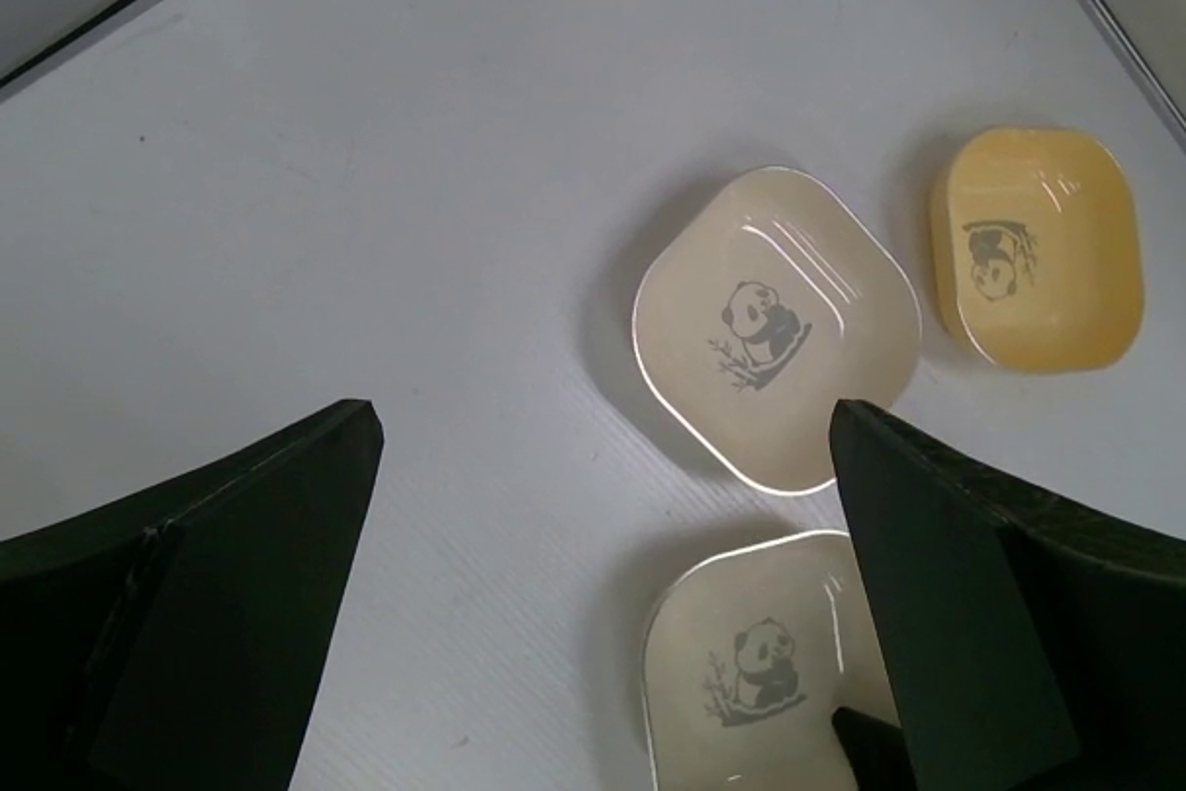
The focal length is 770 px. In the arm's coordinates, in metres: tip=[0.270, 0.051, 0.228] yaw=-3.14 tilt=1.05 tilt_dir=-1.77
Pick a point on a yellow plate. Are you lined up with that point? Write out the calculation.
Yellow plate: at (1032, 212)
Spot straight below the gripper: (464, 424)
Error right in the image ≈ 0.339 m
Error up in the image ≈ 0.127 m
Image right, in the arm's axes = (cos(yaw), sin(yaw)) = (cos(-3.14), sin(-3.14)) = (-1.000, -0.002)
Image up, in the arm's axes = (-sin(yaw), cos(yaw)) = (0.002, -1.000)
Move = error right · image right + error up · image up = 0.339 · (-1.000, -0.002) + 0.127 · (0.002, -1.000) = (-0.339, -0.128) m
Goal = tip + move = (0.270, 0.051) + (-0.339, -0.128) = (-0.069, -0.077) m
Length of the move = √((-0.339)² + (-0.128)²) = 0.362 m
Lined up (within 0.02 m)? 0.362 ≥ 0.02, so no
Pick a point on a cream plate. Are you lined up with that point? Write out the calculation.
Cream plate: at (775, 312)
Spot straight below the gripper: (464, 424)
Error right in the image ≈ 0.162 m
Error up in the image ≈ 0.058 m
Image right, in the arm's axes = (cos(yaw), sin(yaw)) = (cos(-3.14), sin(-3.14)) = (-1.000, -0.002)
Image up, in the arm's axes = (-sin(yaw), cos(yaw)) = (0.002, -1.000)
Move = error right · image right + error up · image up = 0.162 · (-1.000, -0.002) + 0.058 · (0.002, -1.000) = (-0.162, -0.058) m
Goal = tip + move = (0.270, 0.051) + (-0.162, -0.058) = (0.108, -0.007) m
Length of the move = √((-0.162)² + (-0.058)²) = 0.172 m
Lined up (within 0.02 m)? 0.172 ≥ 0.02, so no
